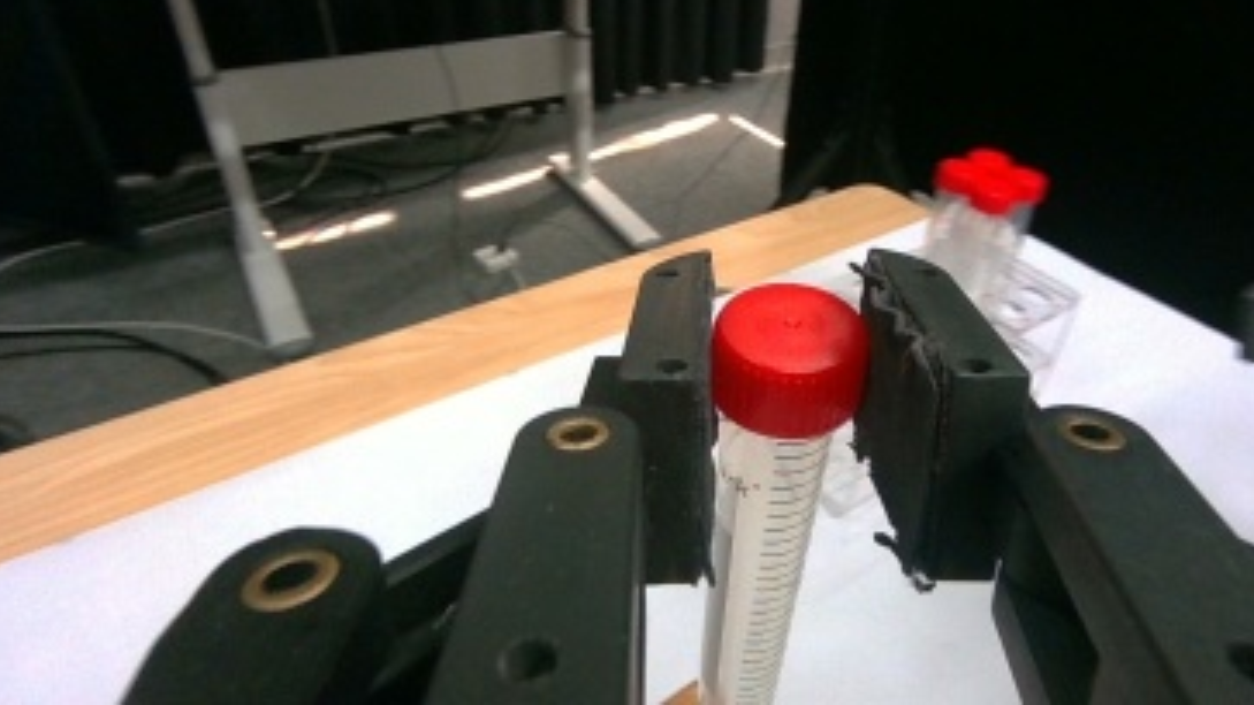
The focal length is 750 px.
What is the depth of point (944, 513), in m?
0.075
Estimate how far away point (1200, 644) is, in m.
0.045
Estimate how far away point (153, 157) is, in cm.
182.9
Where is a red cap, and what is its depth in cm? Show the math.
Position in the image: (785, 330)
Edges: (789, 285), (789, 437)
Size in pixels = 437 - 285 = 152 px
True size ≈ 1.9 cm
Distance from the camera = focal length · true size / size in pixels = 750 · 1.9 / 152 = 9.4 cm
